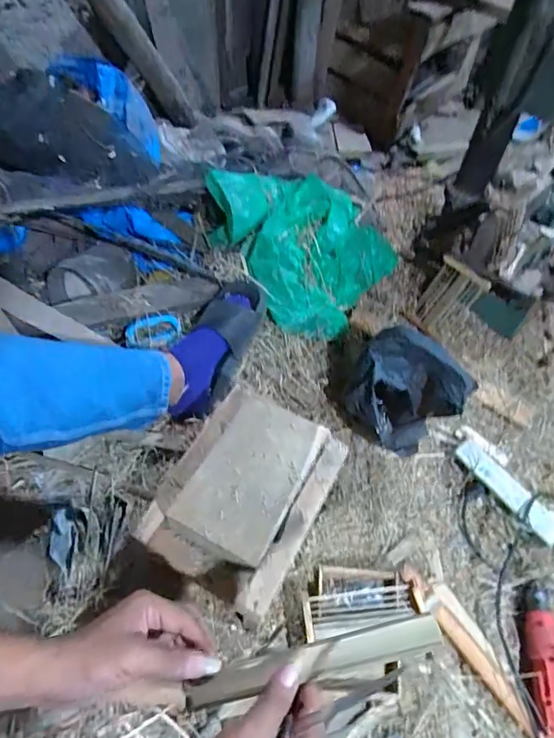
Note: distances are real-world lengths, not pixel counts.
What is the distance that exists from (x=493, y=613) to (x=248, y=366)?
0.566 meters

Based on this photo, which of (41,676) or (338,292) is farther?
(338,292)

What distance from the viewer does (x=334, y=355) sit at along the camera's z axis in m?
0.946

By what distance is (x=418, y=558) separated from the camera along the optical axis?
29.58 inches

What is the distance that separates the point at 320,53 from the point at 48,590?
1.804 m

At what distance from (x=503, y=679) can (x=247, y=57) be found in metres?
1.974

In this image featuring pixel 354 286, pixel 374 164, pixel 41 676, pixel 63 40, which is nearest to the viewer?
pixel 41 676

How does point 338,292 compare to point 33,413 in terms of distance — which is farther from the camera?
point 338,292

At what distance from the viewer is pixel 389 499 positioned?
80.7cm

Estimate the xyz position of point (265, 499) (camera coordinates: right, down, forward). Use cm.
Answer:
(-1.4, 15.8, 57.8)

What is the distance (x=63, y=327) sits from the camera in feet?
2.694

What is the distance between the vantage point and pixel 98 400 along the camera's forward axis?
65.3 cm

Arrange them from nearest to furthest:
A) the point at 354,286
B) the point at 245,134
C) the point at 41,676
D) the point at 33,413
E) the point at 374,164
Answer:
the point at 41,676
the point at 33,413
the point at 354,286
the point at 245,134
the point at 374,164

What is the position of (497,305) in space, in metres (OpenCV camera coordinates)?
(0.434, -0.124, 0.937)

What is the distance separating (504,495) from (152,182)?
0.829 m

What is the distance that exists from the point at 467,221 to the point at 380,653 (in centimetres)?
88.9

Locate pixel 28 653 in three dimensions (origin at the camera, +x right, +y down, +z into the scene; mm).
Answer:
(-190, 217, 364)

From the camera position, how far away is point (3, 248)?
0.957 metres

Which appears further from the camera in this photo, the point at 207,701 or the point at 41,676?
the point at 207,701

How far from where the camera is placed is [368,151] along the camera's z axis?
1499 millimetres

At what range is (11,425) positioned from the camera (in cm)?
53.3

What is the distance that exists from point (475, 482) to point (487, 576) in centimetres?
15.4

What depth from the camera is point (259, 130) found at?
128.3cm
